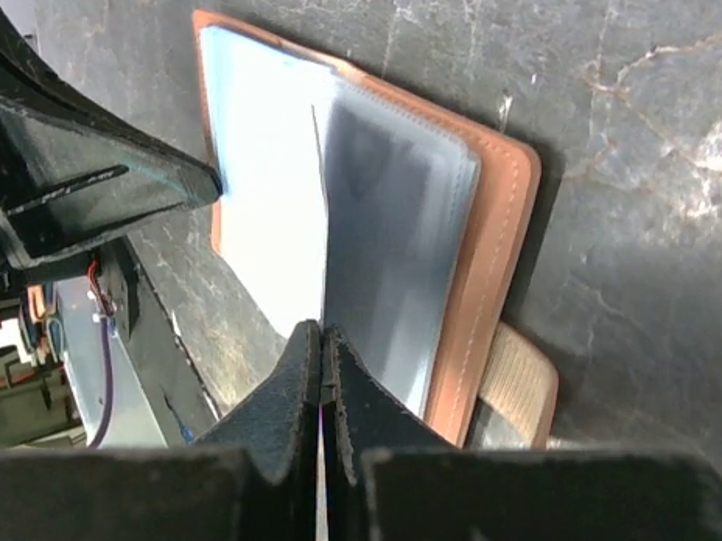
1. what depth is the spot at <101, 16> at
A: 8.2 inches
B: 25.4 inches
C: 14.4 inches
D: 4.7 inches
C: 14.4 inches
2. Has the spot at <217, 78> got more than 5 inches of space between it and the camera?
A: No
B: Yes
B: Yes
3. Give the range difference of the spot at <170, 406> relative to the spot at <310, 313>.
A: 8.6 inches
B: 4.6 inches
A: 8.6 inches
4. If I'm looking through this camera, how far away is the spot at <431, 263>?
A: 24.6 inches
B: 5.7 inches
C: 15.1 inches
D: 9.3 inches
B: 5.7 inches
